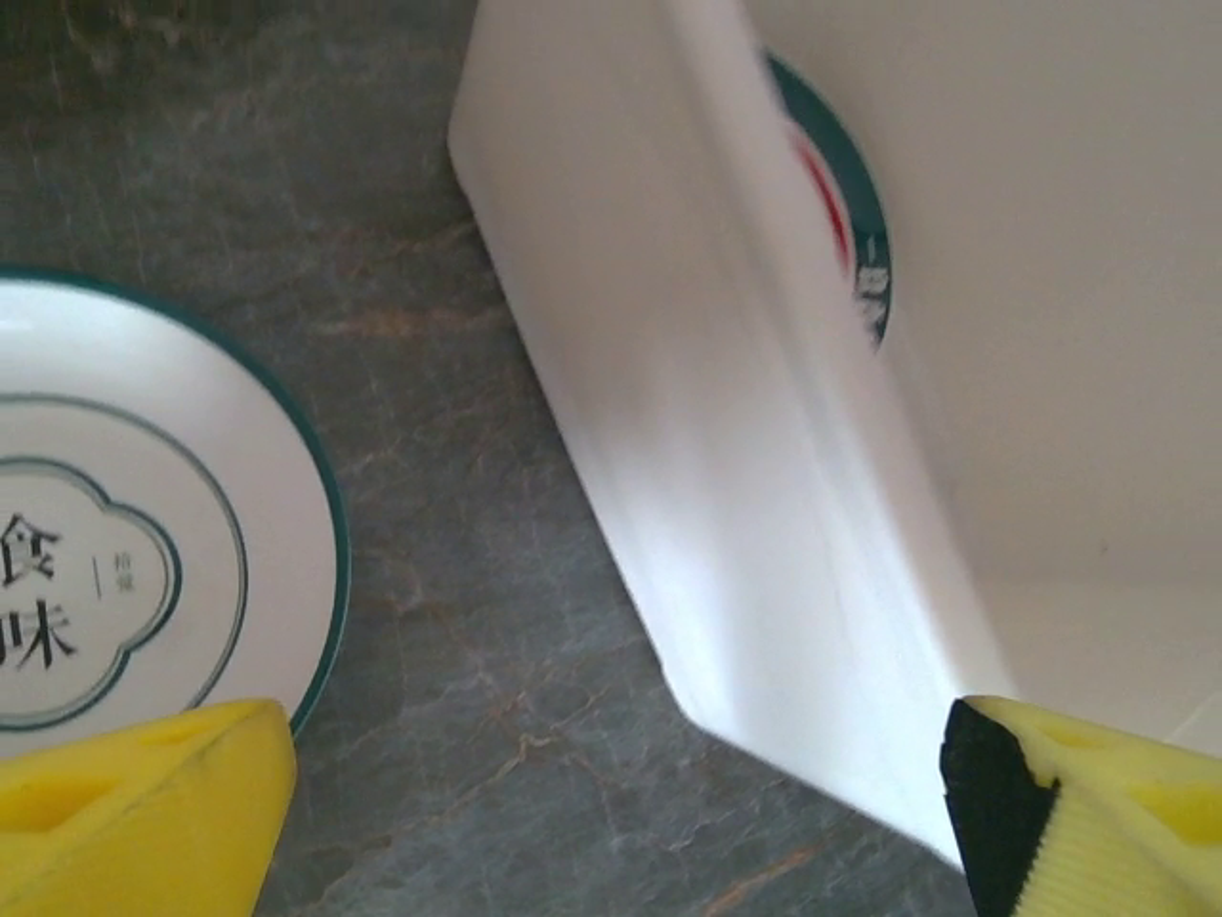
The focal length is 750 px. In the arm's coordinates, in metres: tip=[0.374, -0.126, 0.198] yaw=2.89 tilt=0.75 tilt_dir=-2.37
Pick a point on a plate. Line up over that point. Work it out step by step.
Plate: at (176, 533)
Spot straight below the gripper: (384, 643)
Offset right in the picture: about -0.066 m
Offset up in the picture: about 0.036 m
Picture right, in the arm's axes = (cos(yaw), sin(yaw)) = (cos(2.89), sin(2.89)) = (-0.969, 0.249)
Picture up, in the arm's axes = (-sin(yaw), cos(yaw)) = (-0.249, -0.969)
Move = offset right * picture right + offset up * picture up = -0.066 * (-0.969, 0.249) + 0.036 * (-0.249, -0.969) = (0.055, -0.051) m
Goal = tip + move = (0.374, -0.126) + (0.055, -0.051) = (0.429, -0.177) m
Distance to move = sqrt(0.055^2 + (-0.051)^2) = 0.075 m
Already lined up (within 0.02 m)? 0.075 >= 0.02, so no
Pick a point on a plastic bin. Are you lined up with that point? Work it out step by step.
Plastic bin: at (1033, 363)
Spot straight below the gripper: (384, 643)
Offset right in the picture: about 0.264 m
Offset up in the picture: about 0.113 m
Picture right, in the arm's axes = (cos(yaw), sin(yaw)) = (cos(2.89), sin(2.89)) = (-0.969, 0.249)
Picture up, in the arm's axes = (-sin(yaw), cos(yaw)) = (-0.249, -0.969)
Move = offset right * picture right + offset up * picture up = 0.264 * (-0.969, 0.249) + 0.113 * (-0.249, -0.969) = (-0.284, -0.044) m
Goal = tip + move = (0.374, -0.126) + (-0.284, -0.044) = (0.090, -0.170) m
Distance to move = sqrt((-0.284)^2 + (-0.044)^2) = 0.287 m
Lined up (within 0.02 m)? 0.287 >= 0.02, so no
